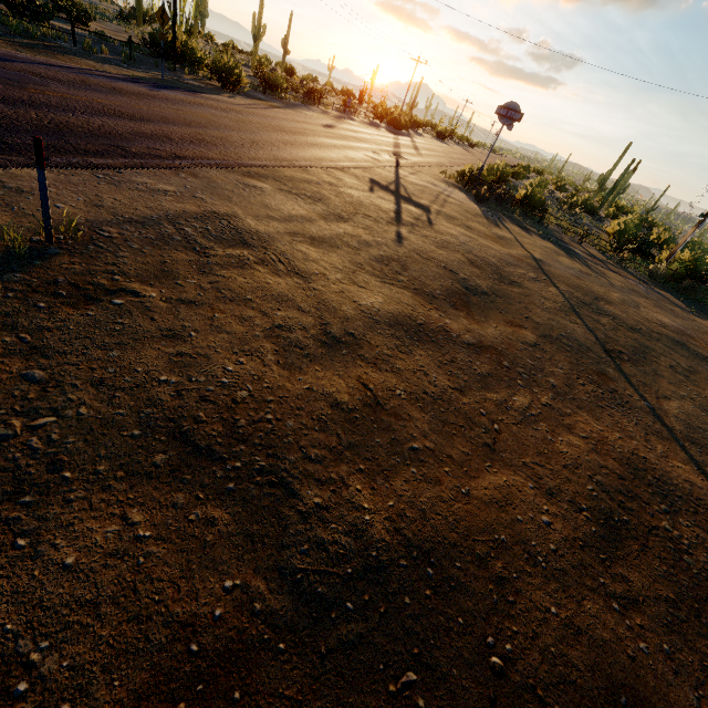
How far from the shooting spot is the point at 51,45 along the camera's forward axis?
13320 millimetres

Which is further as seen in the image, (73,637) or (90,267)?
(90,267)

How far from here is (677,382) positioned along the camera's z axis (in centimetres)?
831

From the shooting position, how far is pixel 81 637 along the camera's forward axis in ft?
6.10

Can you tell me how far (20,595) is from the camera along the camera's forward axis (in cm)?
189

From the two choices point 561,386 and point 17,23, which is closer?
point 561,386

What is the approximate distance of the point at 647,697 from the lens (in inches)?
109

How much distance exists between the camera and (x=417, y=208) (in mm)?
12688

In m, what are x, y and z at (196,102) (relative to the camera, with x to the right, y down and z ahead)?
(-6.16, -9.83, 13.83)

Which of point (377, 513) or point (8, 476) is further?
point (377, 513)

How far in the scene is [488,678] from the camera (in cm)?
245

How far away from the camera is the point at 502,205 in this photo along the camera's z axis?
21.1m

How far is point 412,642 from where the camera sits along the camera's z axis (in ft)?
7.98

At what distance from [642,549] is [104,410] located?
5.56 meters

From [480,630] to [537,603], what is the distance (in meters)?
0.67

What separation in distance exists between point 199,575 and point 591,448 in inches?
204

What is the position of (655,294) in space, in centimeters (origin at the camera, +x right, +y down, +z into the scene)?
(1369, -269, 1608)

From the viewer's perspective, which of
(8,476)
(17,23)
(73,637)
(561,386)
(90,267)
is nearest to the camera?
(73,637)

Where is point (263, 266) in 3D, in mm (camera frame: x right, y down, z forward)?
(-1408, -1373, 5527)

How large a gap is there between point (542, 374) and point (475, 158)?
56.8 metres

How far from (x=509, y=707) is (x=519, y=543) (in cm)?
126

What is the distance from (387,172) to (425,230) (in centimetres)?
788

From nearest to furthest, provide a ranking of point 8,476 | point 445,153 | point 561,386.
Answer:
1. point 8,476
2. point 561,386
3. point 445,153
